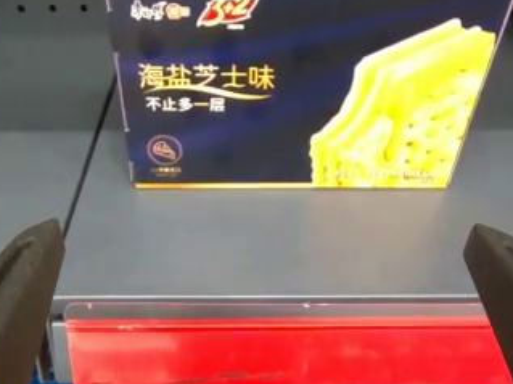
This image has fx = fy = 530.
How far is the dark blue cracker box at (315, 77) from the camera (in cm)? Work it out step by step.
True size ≈ 16.8 cm
Opposite edges: (118, 77), (484, 77)
Size in pixels = 484 - 118 = 366 px
Distance from the camera = focal length × true size / size in pixels = 530 × 16.8 / 366 = 24.3 cm
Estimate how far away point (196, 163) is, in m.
0.274
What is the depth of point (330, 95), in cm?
25.0
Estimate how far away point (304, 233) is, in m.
0.257
